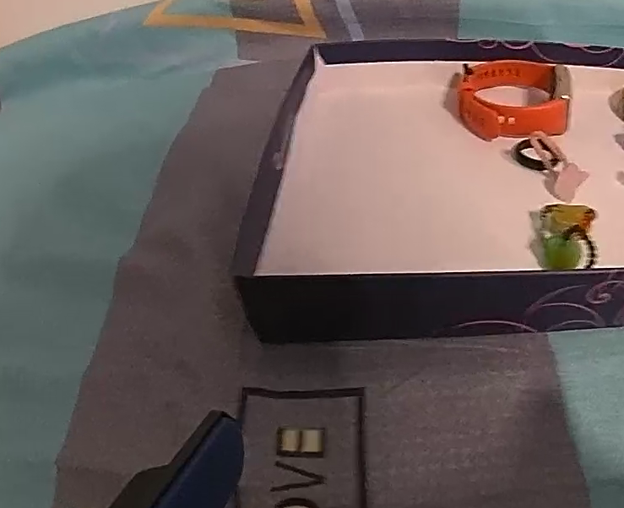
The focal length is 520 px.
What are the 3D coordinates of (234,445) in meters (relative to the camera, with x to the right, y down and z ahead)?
(-0.019, 0.041, 0.109)

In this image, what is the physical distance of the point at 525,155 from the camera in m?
0.223

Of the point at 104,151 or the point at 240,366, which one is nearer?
the point at 240,366

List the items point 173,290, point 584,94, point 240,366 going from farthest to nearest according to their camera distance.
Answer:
point 584,94 → point 173,290 → point 240,366

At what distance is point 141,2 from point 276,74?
165 millimetres

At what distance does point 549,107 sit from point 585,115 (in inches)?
1.76

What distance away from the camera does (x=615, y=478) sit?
119 millimetres

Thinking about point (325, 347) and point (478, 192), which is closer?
point (325, 347)

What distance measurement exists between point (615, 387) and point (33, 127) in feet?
1.326

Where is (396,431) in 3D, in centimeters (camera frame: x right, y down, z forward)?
(2.3, 5.2, 14.6)

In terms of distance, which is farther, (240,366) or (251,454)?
(240,366)

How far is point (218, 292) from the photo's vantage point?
0.642ft

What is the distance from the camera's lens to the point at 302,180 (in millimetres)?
237

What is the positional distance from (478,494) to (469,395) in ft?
0.107

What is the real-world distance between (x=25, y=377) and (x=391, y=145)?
0.640 feet

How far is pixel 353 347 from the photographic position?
0.170m

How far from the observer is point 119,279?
212 mm

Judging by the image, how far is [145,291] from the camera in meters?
0.204

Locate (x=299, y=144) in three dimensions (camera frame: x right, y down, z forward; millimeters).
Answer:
(-7, -54, 254)

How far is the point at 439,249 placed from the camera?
0.634ft

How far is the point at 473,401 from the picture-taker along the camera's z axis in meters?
0.148

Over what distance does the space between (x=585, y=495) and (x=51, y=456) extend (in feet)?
0.562

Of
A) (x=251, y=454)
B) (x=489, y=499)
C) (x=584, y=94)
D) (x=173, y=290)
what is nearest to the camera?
(x=489, y=499)
